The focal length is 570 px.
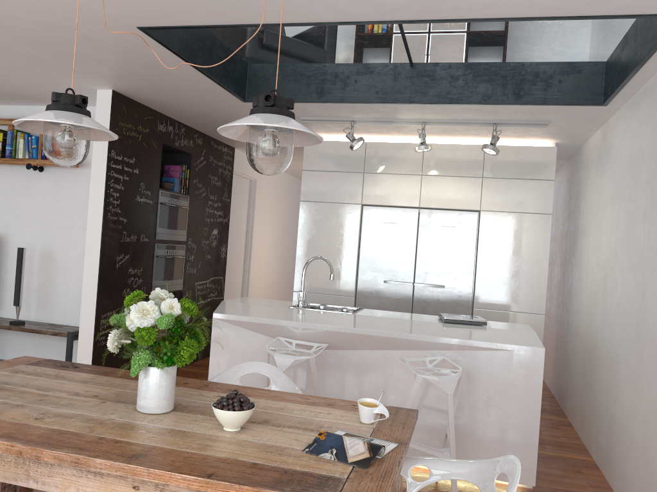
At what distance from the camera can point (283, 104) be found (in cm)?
196

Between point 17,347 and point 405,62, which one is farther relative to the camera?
point 17,347

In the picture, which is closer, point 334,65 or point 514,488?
point 514,488

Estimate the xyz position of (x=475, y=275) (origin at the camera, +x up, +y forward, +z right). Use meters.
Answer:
(-0.27, 5.34, 1.38)

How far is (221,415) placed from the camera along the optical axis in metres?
1.86

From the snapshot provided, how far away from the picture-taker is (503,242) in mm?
5259

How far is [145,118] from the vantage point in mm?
5027

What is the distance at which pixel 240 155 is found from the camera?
712 cm

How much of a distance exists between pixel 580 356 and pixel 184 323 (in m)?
3.85

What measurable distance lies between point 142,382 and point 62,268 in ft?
12.2

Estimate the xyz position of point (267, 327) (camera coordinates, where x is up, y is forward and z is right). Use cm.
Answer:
(-54, 379, -41)

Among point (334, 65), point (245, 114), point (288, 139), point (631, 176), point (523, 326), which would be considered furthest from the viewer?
point (245, 114)

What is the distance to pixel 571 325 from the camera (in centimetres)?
523

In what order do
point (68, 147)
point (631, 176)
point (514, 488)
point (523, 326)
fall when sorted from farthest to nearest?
point (523, 326), point (631, 176), point (68, 147), point (514, 488)

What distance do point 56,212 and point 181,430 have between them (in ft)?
13.4

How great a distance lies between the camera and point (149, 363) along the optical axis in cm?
202

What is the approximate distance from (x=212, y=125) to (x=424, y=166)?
2.13m

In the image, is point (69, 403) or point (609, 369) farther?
point (609, 369)

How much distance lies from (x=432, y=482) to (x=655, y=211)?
2.01 m

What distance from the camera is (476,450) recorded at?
3.45 m

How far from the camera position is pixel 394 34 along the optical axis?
3.75m

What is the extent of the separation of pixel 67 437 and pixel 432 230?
4.18m

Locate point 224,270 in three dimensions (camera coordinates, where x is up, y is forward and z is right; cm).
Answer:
(-30, 688, -126)
